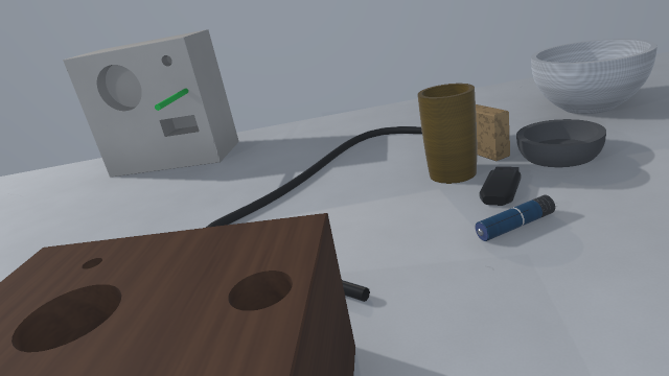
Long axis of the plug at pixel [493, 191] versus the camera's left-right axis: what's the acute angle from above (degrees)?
62°
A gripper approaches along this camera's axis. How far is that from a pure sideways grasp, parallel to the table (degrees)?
23°
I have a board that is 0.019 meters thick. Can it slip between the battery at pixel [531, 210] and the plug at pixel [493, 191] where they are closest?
No
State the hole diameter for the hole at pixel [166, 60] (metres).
0.009 meters
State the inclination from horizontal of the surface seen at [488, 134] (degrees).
90°
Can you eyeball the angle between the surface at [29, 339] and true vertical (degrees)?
0°
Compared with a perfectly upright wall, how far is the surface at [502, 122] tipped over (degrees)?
0°
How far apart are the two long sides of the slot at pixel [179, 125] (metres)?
0.016 meters
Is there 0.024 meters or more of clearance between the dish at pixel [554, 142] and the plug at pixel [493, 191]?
No
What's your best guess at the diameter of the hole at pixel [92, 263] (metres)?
0.007 meters
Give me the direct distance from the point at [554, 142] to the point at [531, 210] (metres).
0.110 meters
